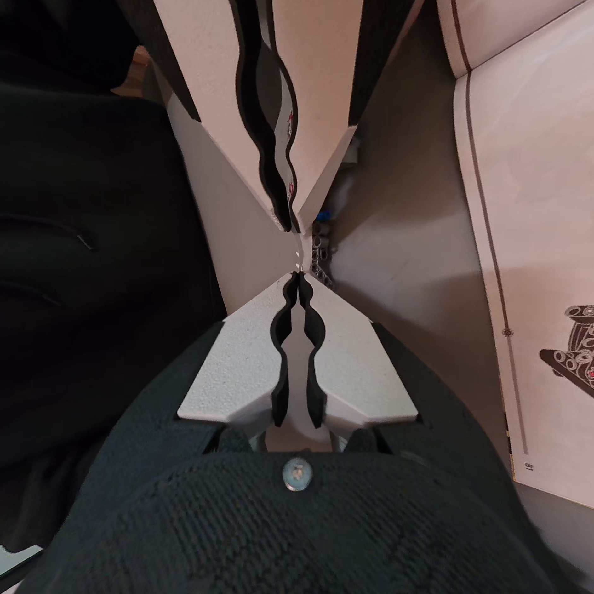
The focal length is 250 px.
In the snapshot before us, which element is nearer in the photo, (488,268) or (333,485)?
(333,485)

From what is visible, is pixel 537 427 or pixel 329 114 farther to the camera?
pixel 537 427

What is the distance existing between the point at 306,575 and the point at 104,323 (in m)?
0.276

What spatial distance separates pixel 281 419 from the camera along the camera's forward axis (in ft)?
0.257

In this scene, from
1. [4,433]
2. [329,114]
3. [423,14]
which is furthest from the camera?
[4,433]

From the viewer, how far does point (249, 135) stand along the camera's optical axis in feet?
0.327

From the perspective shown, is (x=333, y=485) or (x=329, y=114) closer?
(x=333, y=485)

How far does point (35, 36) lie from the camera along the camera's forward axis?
216 millimetres

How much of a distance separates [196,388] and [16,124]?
291 mm

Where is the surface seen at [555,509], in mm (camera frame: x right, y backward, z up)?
(121, -118, -99)

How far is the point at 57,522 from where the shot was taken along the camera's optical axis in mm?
209

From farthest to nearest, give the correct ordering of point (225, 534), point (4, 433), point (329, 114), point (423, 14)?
point (4, 433) > point (423, 14) > point (329, 114) > point (225, 534)

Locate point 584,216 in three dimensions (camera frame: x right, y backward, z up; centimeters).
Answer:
(10.1, -8.9, 2.8)

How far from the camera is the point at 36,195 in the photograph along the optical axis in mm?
212

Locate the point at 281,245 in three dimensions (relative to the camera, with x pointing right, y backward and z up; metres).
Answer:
(-0.014, -0.217, 0.044)

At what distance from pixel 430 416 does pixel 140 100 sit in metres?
0.399

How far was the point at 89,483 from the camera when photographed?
52 mm

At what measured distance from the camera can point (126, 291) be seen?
252mm

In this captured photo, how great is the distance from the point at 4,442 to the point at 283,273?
0.265 m

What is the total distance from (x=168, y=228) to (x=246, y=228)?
0.318 feet

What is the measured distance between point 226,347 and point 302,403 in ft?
0.595

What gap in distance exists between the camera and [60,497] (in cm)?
21.3

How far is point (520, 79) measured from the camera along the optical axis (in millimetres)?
90
